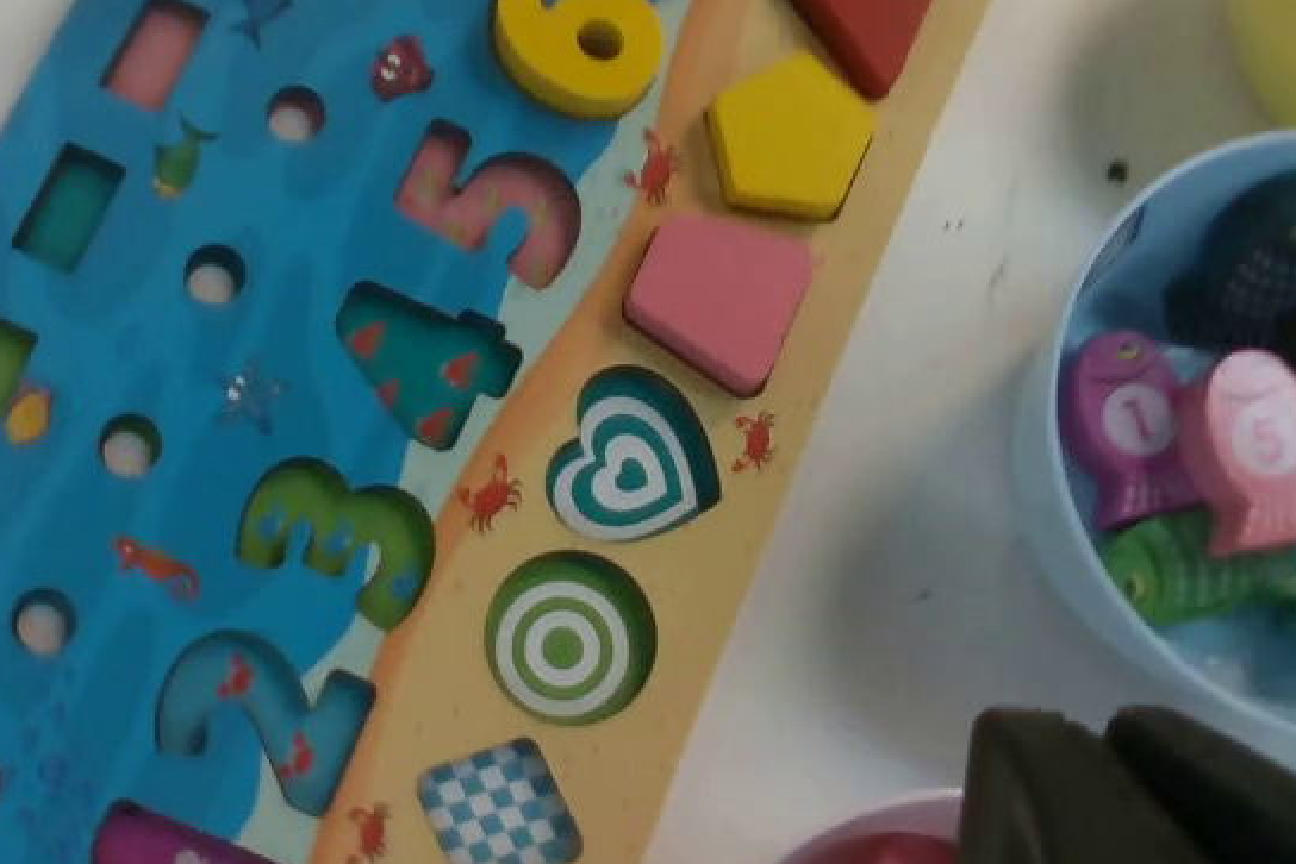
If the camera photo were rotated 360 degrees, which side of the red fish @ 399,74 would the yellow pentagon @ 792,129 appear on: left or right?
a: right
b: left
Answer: a
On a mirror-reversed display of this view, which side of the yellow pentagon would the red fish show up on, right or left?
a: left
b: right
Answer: b
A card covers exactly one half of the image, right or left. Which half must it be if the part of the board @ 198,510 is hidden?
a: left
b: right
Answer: a
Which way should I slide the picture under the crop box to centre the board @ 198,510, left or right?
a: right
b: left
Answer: a
